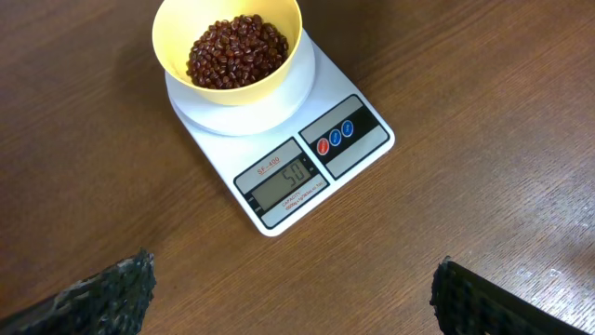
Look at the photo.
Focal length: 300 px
tool tip to the white scale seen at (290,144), distance please
Report lengths in m. No need to be exact.
Answer: 0.19 m.
How far forward must the end effector still travel before its fingertips come level with the display seen at (292,176) (m)? No need to be exact.
Answer: 0.17 m.
In which lateral direction, left or right, does the pale-yellow bowl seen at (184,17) sit relative to the gripper?
Answer: Left.
